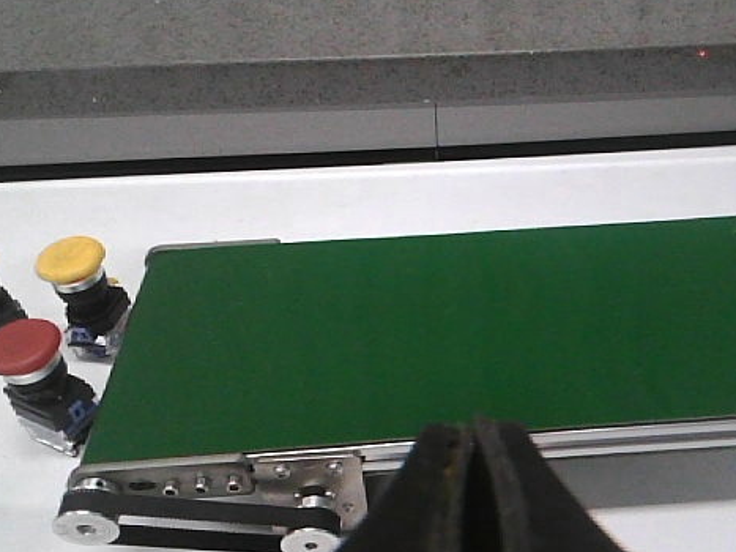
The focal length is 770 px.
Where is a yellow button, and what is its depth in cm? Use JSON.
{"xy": [71, 259], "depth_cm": 45.2}
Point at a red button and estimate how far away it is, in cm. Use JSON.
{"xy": [22, 346], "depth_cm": 40.1}
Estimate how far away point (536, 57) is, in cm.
58.4
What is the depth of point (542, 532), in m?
0.08
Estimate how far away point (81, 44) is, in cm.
59.5
